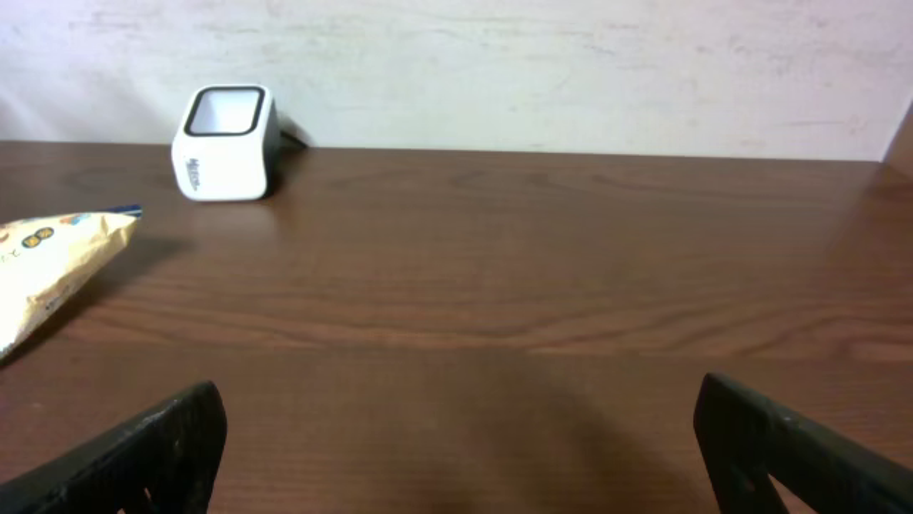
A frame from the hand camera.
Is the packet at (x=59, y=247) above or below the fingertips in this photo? In the photo, the packet at (x=59, y=247) is above the fingertips.
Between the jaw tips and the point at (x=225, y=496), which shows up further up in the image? The jaw tips are further up in the image.
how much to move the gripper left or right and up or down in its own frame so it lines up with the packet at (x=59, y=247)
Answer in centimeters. It's 28.0 cm left and 5.9 cm down.
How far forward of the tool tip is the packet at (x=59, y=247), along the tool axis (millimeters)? Something like 224 mm.
